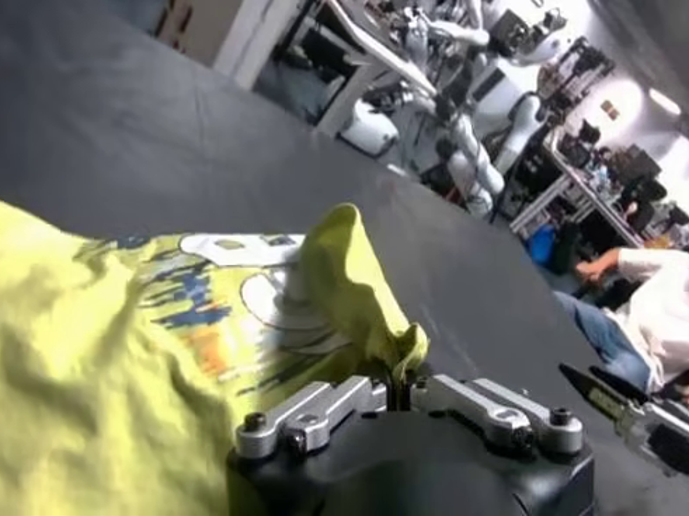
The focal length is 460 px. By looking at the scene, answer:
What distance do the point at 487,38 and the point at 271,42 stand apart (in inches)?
72.53

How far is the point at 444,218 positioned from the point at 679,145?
5.148m

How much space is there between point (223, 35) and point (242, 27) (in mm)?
54

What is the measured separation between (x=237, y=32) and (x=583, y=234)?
3572 millimetres

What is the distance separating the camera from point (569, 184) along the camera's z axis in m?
3.753

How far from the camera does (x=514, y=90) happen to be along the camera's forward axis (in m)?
1.966

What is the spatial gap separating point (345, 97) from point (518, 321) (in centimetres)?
117.5

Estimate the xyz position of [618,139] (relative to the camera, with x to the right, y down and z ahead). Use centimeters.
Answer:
(294.0, -127.4, 472.7)

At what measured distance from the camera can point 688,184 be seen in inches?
178.58

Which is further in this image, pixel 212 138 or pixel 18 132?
pixel 212 138

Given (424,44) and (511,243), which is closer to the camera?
(511,243)

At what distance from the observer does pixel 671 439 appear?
0.342 metres

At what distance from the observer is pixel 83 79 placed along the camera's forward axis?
39.7cm

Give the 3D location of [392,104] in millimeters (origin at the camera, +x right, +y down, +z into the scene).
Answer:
(237, -755, 2252)

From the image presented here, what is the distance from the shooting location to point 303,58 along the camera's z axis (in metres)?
3.609

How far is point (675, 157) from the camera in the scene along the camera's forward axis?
4.538m

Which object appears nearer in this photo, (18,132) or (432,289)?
(18,132)

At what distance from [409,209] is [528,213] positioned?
11.941ft

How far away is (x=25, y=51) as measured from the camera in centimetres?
37.6

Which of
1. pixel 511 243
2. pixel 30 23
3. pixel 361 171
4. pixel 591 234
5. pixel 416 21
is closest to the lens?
pixel 30 23

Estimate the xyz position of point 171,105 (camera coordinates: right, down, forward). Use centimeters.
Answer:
(-16.5, -14.6, 45.3)

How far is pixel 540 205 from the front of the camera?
3.872m

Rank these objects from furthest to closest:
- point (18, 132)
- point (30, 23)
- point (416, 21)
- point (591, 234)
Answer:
point (591, 234)
point (416, 21)
point (30, 23)
point (18, 132)
